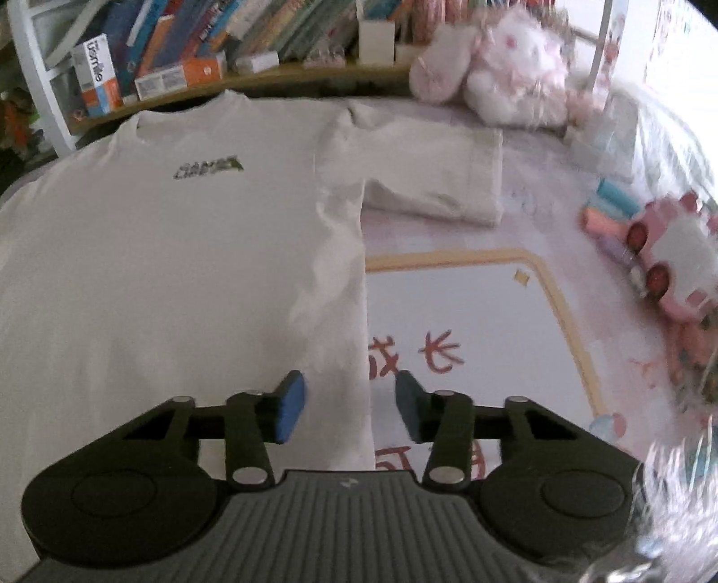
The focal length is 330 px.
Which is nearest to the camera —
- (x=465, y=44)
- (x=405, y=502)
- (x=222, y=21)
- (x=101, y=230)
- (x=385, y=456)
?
(x=405, y=502)

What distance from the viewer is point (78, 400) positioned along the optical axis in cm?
16.2

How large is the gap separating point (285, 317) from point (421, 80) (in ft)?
1.26

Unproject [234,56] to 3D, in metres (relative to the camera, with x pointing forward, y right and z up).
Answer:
(0.418, -0.183, 0.393)

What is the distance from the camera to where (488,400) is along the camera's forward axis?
0.17 m

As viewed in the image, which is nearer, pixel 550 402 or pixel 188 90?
pixel 550 402

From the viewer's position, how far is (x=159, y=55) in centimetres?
38.2

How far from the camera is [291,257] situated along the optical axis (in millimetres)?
229

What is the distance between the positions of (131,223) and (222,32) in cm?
37.0

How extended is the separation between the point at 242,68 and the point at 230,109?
9.1 cm

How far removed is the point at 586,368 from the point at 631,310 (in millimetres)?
86

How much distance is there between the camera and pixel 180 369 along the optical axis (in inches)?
7.04

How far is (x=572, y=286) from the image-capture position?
21.3 cm

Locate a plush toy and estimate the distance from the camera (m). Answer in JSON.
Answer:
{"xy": [503, 76], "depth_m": 0.317}

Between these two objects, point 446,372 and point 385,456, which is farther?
point 446,372

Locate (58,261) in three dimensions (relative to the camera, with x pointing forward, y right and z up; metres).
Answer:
(0.238, -0.283, 0.036)

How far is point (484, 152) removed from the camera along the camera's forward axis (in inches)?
12.47

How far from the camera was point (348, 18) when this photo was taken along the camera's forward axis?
14.95 inches
